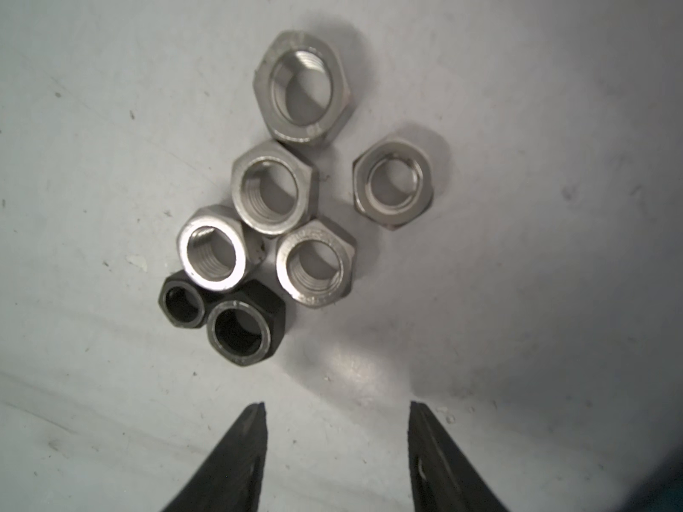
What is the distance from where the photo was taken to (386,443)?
10.9cm

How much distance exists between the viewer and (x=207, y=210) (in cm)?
8.7

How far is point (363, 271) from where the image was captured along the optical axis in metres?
0.093

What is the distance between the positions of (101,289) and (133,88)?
0.070 m

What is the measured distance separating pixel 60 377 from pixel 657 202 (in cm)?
22.3

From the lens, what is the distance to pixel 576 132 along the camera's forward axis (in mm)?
74

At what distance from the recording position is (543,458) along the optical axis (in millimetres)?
100

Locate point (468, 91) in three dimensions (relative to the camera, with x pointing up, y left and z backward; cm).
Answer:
(4.1, -3.4, -7.6)

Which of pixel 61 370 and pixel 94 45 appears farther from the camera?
pixel 61 370

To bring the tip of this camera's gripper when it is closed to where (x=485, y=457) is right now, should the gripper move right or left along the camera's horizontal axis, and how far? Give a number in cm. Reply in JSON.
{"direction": "right", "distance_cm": 5.1}

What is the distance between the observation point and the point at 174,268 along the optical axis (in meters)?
0.104

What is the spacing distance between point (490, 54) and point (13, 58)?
0.481 ft

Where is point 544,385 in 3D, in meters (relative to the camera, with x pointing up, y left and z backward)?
(-0.039, -0.066, -0.093)

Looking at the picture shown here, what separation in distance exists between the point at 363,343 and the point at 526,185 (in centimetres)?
6.7

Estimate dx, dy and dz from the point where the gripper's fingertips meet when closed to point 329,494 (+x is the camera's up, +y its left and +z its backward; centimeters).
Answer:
(-4.2, 0.5, -2.5)

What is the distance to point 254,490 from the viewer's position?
3.34 inches

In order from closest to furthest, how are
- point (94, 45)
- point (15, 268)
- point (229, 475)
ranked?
point (229, 475) → point (94, 45) → point (15, 268)

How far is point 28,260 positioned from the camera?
0.112m

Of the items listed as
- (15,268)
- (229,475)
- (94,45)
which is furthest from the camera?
(15,268)

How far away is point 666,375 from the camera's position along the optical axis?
86mm

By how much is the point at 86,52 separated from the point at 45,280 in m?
0.082

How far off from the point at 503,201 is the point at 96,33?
0.426 feet

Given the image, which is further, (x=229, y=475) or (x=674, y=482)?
(x=674, y=482)

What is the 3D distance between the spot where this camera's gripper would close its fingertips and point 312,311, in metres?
0.035

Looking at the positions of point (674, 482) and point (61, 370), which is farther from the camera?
point (61, 370)

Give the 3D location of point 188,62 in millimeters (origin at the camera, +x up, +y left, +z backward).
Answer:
(54, 45, -85)

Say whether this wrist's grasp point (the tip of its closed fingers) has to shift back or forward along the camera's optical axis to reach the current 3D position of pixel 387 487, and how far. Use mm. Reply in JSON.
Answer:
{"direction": "forward", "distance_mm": 19}
